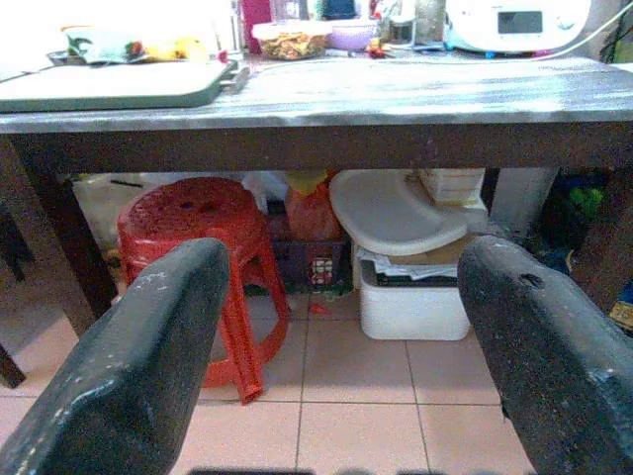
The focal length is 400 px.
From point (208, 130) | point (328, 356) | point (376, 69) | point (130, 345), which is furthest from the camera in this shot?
point (328, 356)

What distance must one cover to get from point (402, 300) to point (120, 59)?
2.647 ft

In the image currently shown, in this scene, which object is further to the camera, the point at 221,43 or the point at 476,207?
the point at 476,207

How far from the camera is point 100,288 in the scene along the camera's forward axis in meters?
0.825

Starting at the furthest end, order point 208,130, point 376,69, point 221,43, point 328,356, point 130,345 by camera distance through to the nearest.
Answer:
point 328,356 > point 221,43 > point 376,69 > point 208,130 > point 130,345

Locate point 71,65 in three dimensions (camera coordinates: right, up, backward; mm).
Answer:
(-495, 337, -805)

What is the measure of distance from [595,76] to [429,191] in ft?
1.677

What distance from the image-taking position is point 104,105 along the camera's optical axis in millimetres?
574

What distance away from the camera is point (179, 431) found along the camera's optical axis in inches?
2.85

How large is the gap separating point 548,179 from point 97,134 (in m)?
1.220

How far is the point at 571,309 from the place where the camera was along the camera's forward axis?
0.218 feet

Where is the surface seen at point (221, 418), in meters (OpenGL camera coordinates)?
(-0.230, -0.428, -0.938)

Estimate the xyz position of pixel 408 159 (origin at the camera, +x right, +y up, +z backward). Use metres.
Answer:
(0.128, 0.107, -0.579)

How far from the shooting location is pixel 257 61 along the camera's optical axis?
2.813ft

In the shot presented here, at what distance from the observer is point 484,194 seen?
4.121ft

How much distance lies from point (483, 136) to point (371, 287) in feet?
1.690

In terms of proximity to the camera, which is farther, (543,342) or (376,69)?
(376,69)

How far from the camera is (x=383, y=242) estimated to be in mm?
989

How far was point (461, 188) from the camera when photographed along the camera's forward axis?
1.099m

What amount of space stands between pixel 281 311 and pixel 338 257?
245 mm

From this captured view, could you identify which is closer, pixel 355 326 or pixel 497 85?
pixel 497 85

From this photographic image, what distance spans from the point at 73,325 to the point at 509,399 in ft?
3.179

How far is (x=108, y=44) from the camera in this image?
0.765 meters
